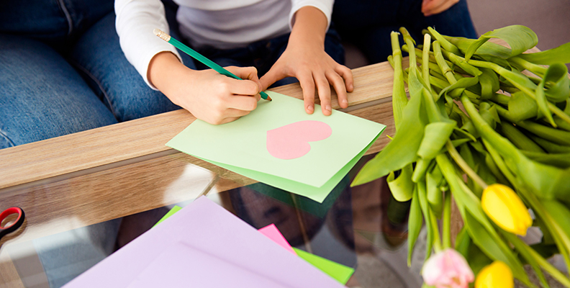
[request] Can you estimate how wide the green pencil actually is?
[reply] 0.006 m
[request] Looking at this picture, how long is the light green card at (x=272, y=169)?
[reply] 0.223 m
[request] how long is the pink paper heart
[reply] 0.075 m
